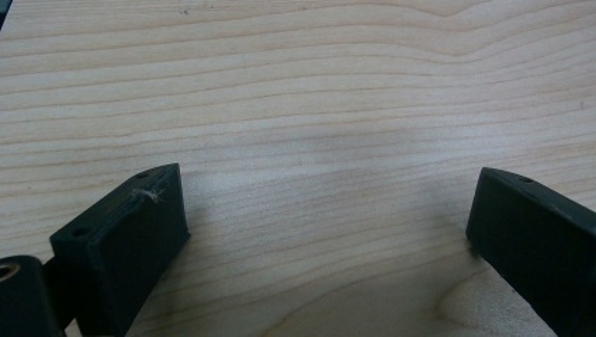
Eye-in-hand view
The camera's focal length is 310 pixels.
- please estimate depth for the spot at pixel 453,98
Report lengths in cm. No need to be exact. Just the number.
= 12
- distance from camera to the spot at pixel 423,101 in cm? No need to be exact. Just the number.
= 12
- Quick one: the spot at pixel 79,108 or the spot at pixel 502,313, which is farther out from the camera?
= spot at pixel 79,108
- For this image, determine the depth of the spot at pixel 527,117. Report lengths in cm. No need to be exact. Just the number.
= 12
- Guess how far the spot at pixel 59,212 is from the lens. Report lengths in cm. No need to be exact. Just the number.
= 10
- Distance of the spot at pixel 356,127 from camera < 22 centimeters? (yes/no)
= yes
